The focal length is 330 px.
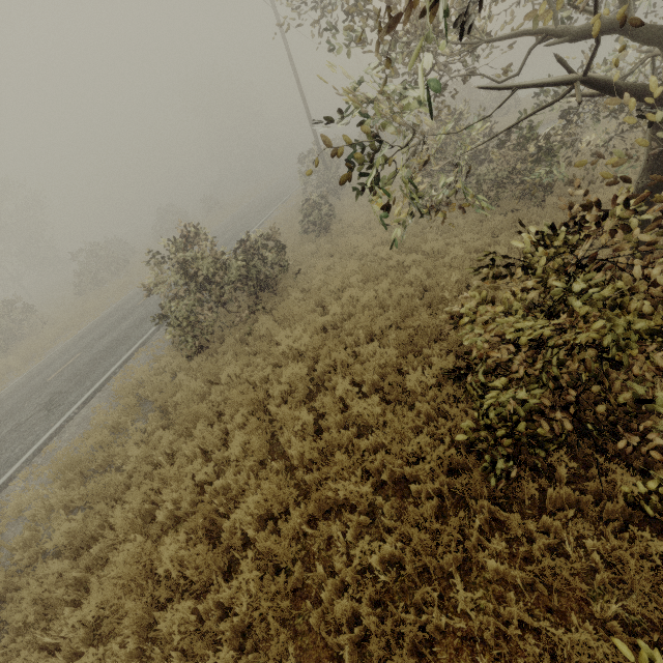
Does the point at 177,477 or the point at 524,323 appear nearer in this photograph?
the point at 524,323

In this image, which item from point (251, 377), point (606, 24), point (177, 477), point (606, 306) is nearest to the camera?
point (606, 306)

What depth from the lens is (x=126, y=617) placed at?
4.46 meters

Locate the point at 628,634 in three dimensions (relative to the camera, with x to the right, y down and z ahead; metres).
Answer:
(2.76, 2.82, 3.08)

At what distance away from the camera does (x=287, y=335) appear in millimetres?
9023

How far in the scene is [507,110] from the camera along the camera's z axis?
927 inches

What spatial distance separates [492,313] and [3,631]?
29.4 ft

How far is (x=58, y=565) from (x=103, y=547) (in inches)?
24.7

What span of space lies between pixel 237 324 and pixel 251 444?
222 inches

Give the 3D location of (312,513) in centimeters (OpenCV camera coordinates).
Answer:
(-30, 284, 518)

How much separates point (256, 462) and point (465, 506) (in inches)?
146

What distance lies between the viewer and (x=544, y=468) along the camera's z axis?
4.48 m

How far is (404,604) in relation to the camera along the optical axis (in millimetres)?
3855

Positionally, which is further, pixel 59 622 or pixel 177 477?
pixel 177 477

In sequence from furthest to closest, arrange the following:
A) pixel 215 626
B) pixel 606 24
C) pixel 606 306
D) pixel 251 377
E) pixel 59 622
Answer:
pixel 251 377 → pixel 59 622 → pixel 606 24 → pixel 215 626 → pixel 606 306

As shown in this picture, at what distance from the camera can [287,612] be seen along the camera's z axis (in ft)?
13.1

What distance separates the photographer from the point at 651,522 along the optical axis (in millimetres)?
3648

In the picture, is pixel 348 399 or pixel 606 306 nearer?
pixel 606 306

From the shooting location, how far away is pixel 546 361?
12.2 feet

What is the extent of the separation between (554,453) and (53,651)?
768cm

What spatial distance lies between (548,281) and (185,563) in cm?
584
